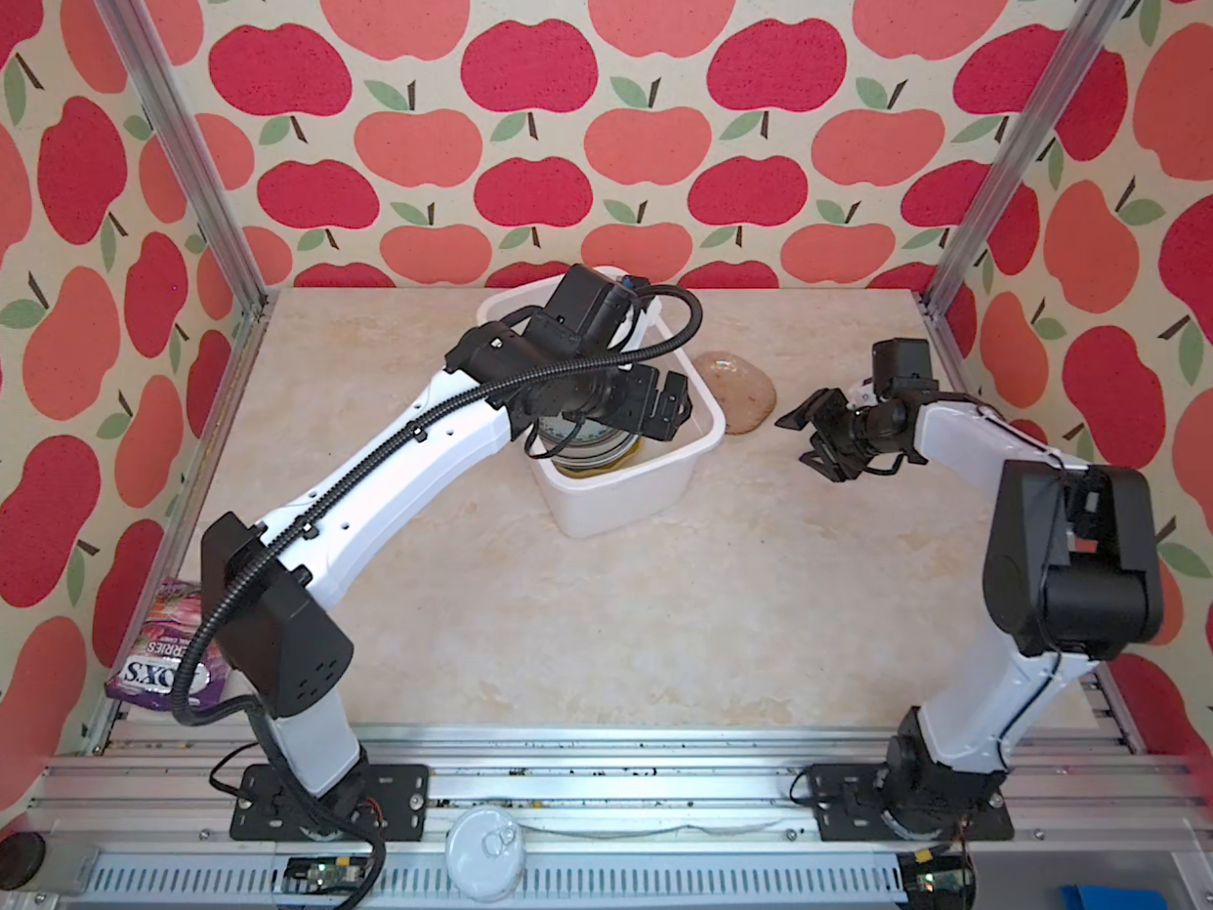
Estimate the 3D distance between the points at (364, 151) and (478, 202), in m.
0.19
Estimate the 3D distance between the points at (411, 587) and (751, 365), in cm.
60.0
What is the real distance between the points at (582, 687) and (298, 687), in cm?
44.9
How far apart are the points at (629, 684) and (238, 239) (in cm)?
90.6
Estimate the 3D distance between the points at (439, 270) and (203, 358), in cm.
39.7
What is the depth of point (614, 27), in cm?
94.1
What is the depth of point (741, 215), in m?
1.16
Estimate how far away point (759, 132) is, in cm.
105.1
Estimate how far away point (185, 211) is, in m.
1.07
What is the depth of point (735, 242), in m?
1.20
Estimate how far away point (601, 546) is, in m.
0.94
